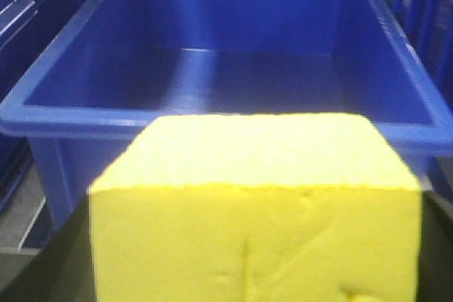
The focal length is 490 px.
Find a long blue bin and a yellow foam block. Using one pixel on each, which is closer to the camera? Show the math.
Long blue bin: at (238, 59), depth ~ 82.4 cm
Yellow foam block: at (256, 238), depth ~ 7.6 cm
Comparison: 7.6 < 82.4
Answer: yellow foam block
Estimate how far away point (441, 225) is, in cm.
9.4
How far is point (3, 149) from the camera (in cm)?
54.1
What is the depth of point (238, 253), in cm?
7.6
